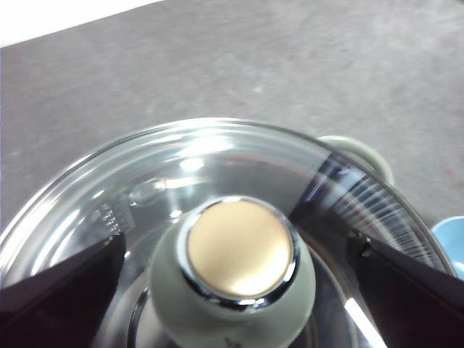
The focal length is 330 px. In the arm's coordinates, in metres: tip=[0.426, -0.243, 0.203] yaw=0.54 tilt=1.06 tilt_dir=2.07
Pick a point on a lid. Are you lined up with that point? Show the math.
Lid: at (133, 188)
Where the gripper would land if lowered vertically: (237, 240)
Offset right in the picture ≈ -0.063 m
Offset up in the picture ≈ 0.067 m
Picture right, in the arm's axes = (cos(yaw), sin(yaw)) = (cos(0.54), sin(0.54)) = (0.858, 0.514)
Picture up, in the arm's axes = (-sin(yaw), cos(yaw)) = (-0.514, 0.858)
Move = offset right × picture right + offset up × picture up = -0.063 × (0.858, 0.514) + 0.067 × (-0.514, 0.858) = (-0.088, 0.025) m
New position = tip + move = (0.426, -0.243) + (-0.088, 0.025) = (0.338, -0.218) m
Distance to move = √((-0.088)² + 0.025²) = 0.091 m
Lined up (within 0.02 m)? 0.091 ≥ 0.02, so no
